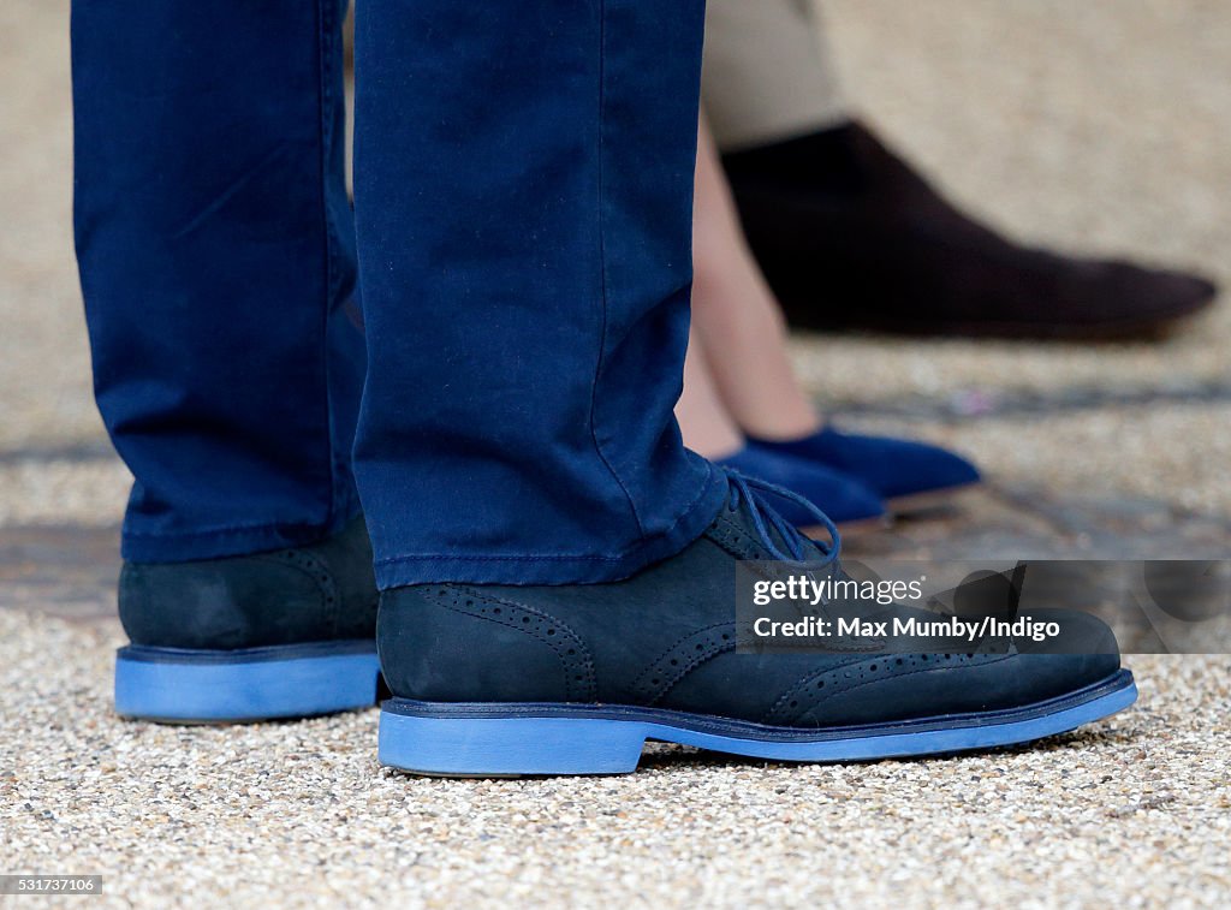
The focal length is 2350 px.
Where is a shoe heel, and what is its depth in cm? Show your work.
Location: (507, 747)
Edge pixels: (381, 742), (640, 749)
Span in the image = sqrt((640 - 381)^2 + (749 - 742)^2) = 259 px
Actual span: about 10.5 cm
Distance from the camera = focal length * actual span / span in the image = 2350 * 10.5 / 259 = 95.3 cm
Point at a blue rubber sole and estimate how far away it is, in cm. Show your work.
Location: (632, 725)
Edge pixels: (380, 744), (1131, 701)
Span in the image = sqrt((1131 - 380)^2 + (744 - 701)^2) = 752 px
Actual span: about 31.0 cm
Distance from the camera = focal length * actual span / span in the image = 2350 * 31.0 / 752 = 96.9 cm
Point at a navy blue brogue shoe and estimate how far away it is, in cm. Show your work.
Location: (690, 673)
Edge pixels: (382, 667), (1134, 693)
Span in the image = sqrt((1134 - 382)^2 + (693 - 667)^2) = 752 px
Actual span: about 31.0 cm
Distance from the camera = focal length * actual span / span in the image = 2350 * 31.0 / 752 = 96.9 cm
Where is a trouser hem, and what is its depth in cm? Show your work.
Location: (555, 561)
Edge pixels: (378, 587), (713, 519)
Span in the image = sqrt((713 - 378)^2 + (587 - 519)^2) = 342 px
Actual span: about 13.9 cm
Distance from the camera = focal length * actual span / span in the image = 2350 * 13.9 / 342 = 95.5 cm
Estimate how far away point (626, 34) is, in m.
0.909
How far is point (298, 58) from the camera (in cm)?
104.3
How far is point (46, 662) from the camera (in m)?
1.201
